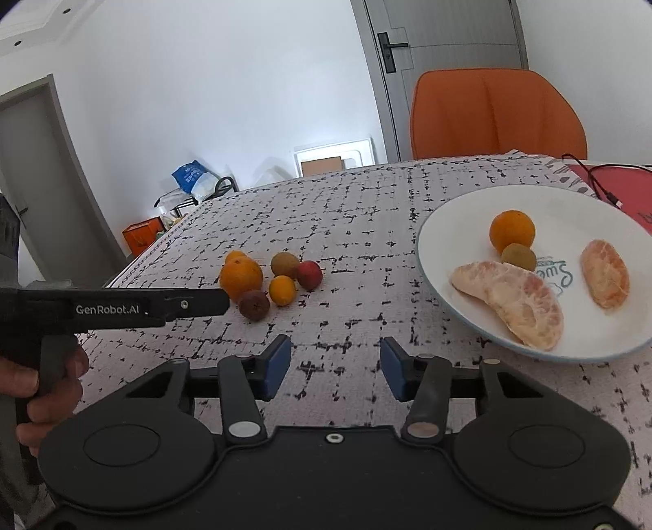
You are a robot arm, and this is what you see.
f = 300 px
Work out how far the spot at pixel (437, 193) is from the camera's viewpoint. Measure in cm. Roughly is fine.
about 35 cm

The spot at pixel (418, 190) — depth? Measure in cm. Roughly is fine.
about 37 cm

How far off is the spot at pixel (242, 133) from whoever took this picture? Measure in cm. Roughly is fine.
about 172 cm

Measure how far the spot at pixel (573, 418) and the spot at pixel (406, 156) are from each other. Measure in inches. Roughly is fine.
about 69 in

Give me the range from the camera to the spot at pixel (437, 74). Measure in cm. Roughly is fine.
about 61 cm

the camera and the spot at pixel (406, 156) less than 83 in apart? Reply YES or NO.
YES

